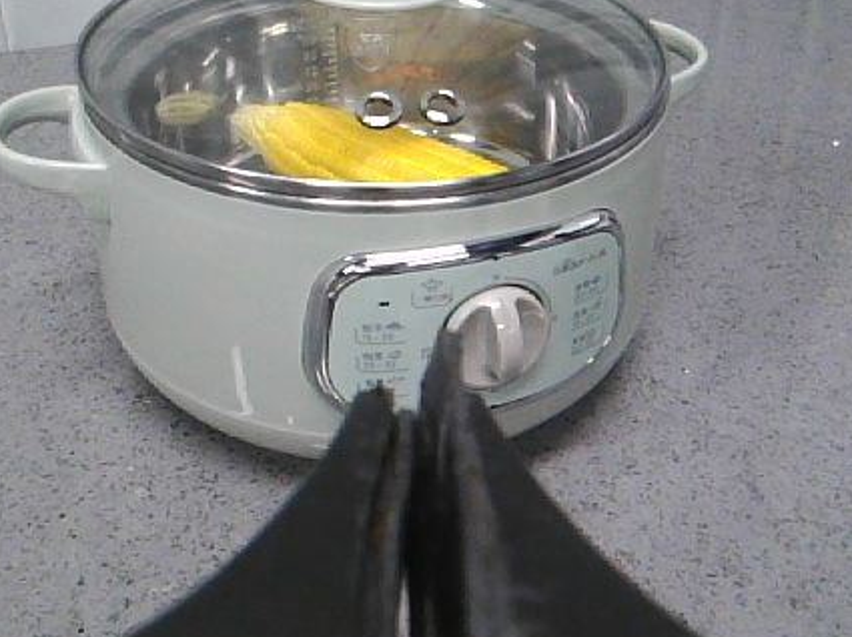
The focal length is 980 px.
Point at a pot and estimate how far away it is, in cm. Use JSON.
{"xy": [281, 281], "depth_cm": 32.6}
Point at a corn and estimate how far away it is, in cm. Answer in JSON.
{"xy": [309, 141], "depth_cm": 44.0}
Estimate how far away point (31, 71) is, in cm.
69.9
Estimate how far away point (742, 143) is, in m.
0.631
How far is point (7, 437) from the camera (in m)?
0.406
